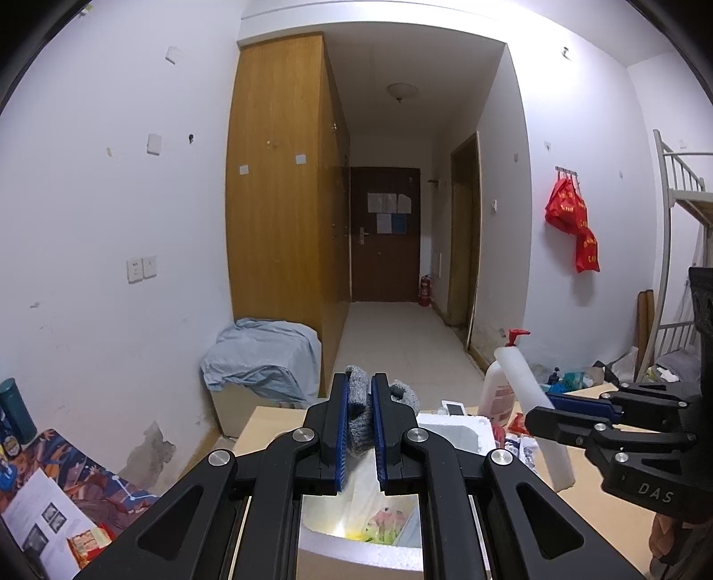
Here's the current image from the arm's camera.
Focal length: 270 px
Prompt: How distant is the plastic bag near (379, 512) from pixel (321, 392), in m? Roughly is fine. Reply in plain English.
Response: 1.6 m or so.

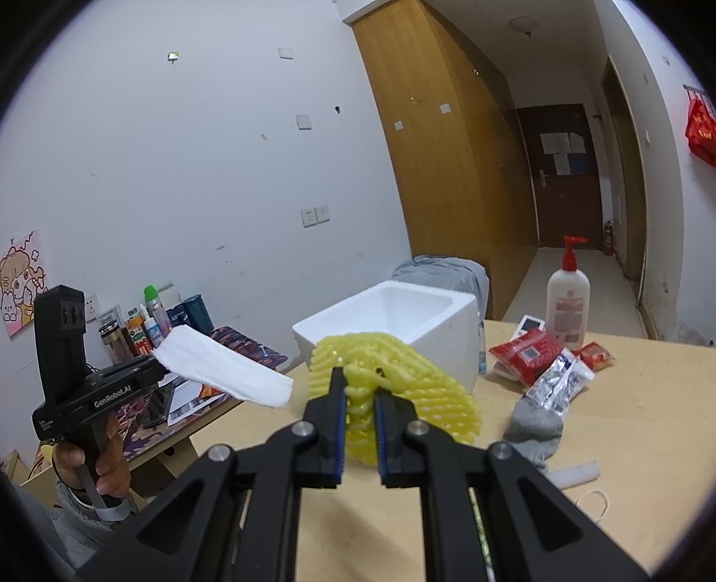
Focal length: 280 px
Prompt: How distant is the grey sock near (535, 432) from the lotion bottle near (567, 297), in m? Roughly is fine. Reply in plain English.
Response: 0.2 m or so.

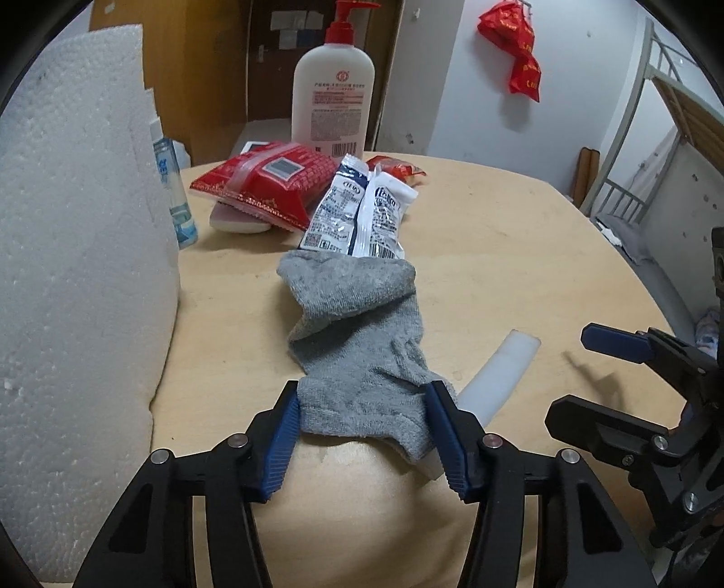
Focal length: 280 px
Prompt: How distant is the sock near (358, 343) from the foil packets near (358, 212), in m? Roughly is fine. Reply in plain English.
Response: 0.1 m or so.

